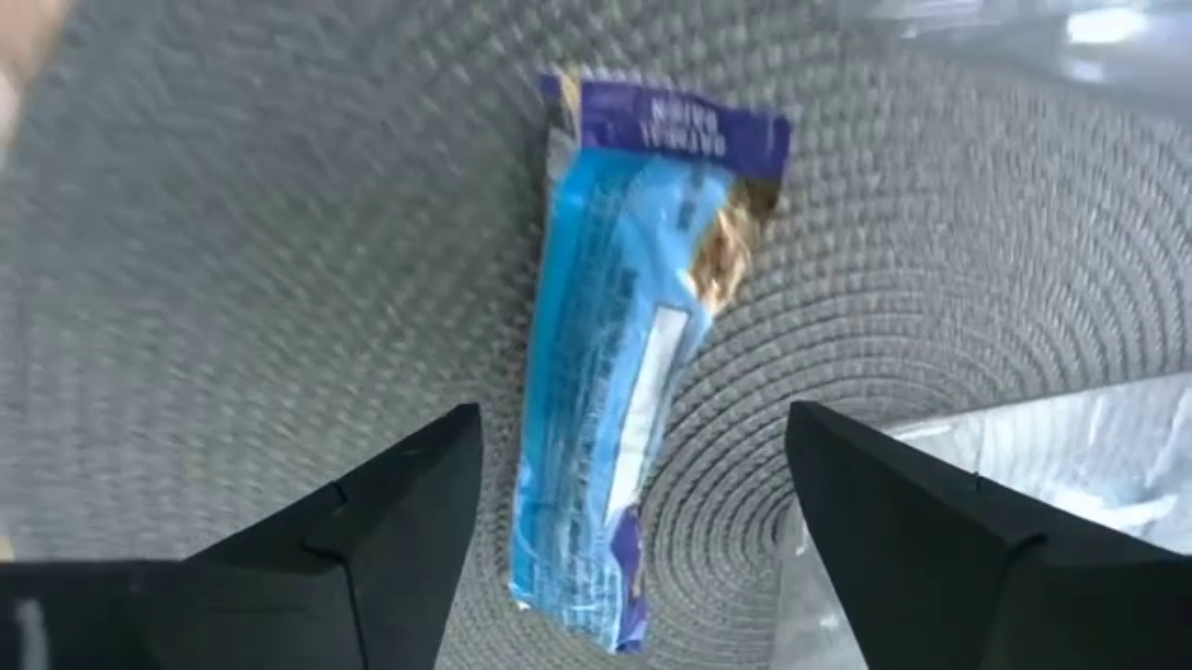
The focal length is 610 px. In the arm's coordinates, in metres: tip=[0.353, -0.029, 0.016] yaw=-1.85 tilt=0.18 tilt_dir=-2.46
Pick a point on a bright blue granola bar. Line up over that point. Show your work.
Bright blue granola bar: at (636, 280)
Spot straight below the gripper: (638, 405)
Offset right in the picture ≈ -0.001 m
Offset up in the picture ≈ 0.025 m
Picture right, in the arm's axes = (cos(yaw), sin(yaw)) = (cos(-1.85), sin(-1.85)) = (-0.276, -0.961)
Picture up, in the arm's axes = (-sin(yaw), cos(yaw)) = (0.961, -0.276)
Move = offset right * picture right + offset up * picture up = -0.001 * (-0.276, -0.961) + 0.025 * (0.961, -0.276) = (0.024, -0.006) m
Target = tip + move = (0.353, -0.029) + (0.024, -0.006) = (0.377, -0.035) m
Distance to move = sqrt(0.024^2 + (-0.006)^2) = 0.025 m
Lined up before moving (within 0.02 m)? 0.025 >= 0.02, so no
